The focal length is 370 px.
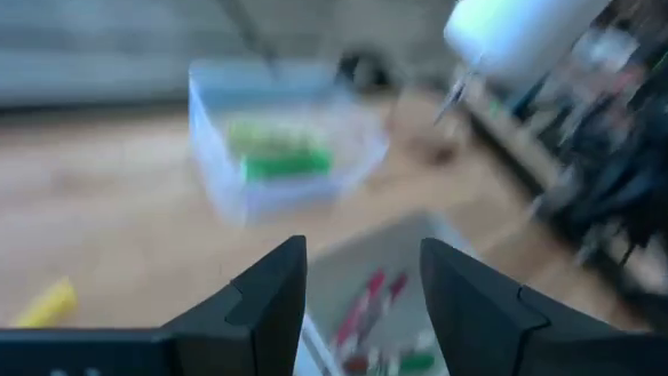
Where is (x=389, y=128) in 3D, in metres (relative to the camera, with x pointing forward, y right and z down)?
(0.630, 0.094, -0.101)

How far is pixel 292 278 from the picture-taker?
80mm

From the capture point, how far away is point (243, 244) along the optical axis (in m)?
0.375

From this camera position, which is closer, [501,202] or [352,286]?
[352,286]

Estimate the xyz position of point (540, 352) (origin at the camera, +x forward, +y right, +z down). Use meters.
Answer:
(0.056, 0.032, 0.025)

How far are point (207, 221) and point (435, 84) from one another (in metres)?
0.637

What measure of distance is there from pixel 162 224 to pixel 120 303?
81mm

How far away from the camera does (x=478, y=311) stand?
0.073 m

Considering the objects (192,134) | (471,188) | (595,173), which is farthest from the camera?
(471,188)

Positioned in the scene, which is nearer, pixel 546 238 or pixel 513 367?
pixel 513 367

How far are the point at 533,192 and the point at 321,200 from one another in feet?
1.579

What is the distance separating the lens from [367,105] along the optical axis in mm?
646

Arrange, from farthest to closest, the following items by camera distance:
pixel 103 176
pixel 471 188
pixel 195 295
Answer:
pixel 471 188
pixel 103 176
pixel 195 295

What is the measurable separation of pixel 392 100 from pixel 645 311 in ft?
1.824

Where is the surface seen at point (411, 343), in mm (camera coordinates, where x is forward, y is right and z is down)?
(382, 80, 162)

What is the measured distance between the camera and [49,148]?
0.348 m

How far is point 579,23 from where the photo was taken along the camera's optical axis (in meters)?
0.501

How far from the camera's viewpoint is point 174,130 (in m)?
0.427

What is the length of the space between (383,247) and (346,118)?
0.833 feet

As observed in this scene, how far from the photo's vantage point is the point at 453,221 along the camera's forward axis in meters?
0.551

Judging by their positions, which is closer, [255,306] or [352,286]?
[255,306]

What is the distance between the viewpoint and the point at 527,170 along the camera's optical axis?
2.527 ft

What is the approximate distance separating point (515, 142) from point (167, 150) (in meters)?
0.728
